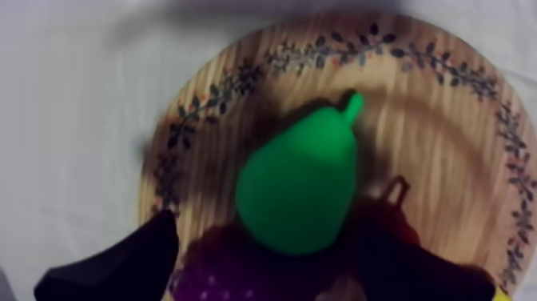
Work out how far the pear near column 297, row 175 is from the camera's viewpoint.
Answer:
I'd estimate 0.153 metres.
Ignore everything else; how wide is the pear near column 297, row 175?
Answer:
Somewhere near 0.061 metres.
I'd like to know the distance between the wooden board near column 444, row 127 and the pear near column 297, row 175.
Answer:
About 0.104 metres apart.
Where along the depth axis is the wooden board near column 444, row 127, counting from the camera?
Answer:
Somewhere near 0.178 metres.
